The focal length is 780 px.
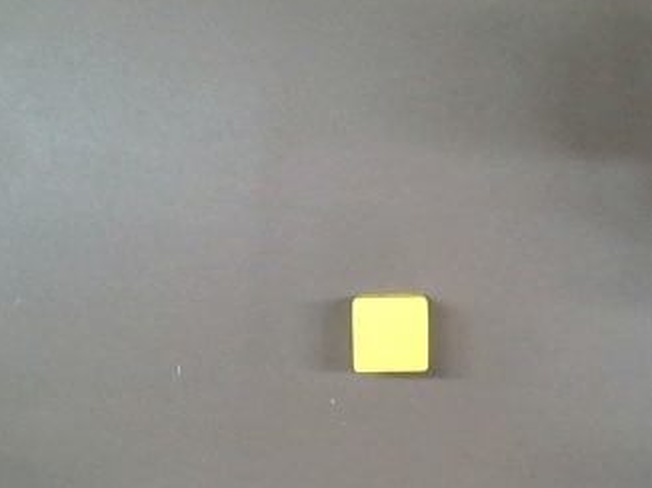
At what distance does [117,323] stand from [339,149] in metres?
0.206

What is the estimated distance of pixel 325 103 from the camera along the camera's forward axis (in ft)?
1.846

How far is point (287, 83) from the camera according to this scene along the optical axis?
56.5 cm

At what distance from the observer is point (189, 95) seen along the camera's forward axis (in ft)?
1.873

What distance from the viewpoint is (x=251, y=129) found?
567 mm

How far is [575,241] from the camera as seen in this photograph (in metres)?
0.546

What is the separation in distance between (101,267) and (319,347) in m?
0.171

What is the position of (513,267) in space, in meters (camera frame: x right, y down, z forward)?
(0.133, 0.017, 0.550)

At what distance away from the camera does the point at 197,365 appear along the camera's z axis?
56.8 cm

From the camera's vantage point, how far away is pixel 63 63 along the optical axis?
579 mm

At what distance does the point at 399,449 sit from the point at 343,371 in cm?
7.1

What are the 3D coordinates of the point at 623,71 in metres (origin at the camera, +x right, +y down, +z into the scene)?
(0.206, -0.119, 0.545)

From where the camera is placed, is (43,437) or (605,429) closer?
(605,429)

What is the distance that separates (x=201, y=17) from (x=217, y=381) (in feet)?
0.853

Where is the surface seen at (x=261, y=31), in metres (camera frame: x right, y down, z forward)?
(-0.045, -0.148, 0.567)

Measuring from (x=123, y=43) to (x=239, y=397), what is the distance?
267 mm

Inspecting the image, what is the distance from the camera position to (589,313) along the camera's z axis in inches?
21.45

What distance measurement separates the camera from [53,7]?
580 mm

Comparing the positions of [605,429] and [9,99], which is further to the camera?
[9,99]

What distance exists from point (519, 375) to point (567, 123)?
0.592ft

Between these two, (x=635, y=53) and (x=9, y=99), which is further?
(x=9, y=99)
